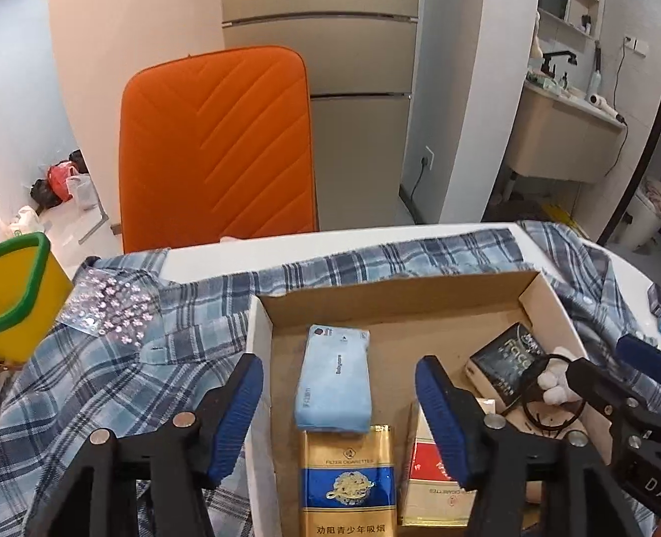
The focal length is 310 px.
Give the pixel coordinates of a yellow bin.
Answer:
[8, 302]

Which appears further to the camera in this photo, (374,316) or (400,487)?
(374,316)

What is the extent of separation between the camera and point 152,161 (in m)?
0.436

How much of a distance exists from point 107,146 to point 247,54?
128.3 centimetres

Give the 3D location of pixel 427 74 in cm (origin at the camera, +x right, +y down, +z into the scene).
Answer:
(41.2, -83.8, 108.2)

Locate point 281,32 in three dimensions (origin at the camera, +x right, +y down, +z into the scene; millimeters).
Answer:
(-127, -598, 601)

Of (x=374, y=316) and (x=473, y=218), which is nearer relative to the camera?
(x=374, y=316)

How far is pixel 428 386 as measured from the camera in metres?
0.094

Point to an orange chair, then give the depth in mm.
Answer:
[218,147], 425 mm

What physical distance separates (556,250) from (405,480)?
1.023ft

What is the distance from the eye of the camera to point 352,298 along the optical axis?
218 mm

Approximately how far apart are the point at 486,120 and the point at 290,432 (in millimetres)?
1154

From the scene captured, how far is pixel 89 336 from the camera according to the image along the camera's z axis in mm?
191

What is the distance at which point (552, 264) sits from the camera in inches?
11.66

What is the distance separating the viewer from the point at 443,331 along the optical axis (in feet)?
0.750

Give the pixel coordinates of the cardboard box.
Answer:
(403, 297)

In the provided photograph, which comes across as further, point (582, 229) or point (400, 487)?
point (582, 229)

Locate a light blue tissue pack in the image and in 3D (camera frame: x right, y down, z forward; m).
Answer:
(334, 379), at (0.002, 0.067, 0.178)

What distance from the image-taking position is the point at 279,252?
30.3 centimetres

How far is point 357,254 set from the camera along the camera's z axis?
29.1 cm

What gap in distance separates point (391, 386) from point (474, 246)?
194 mm
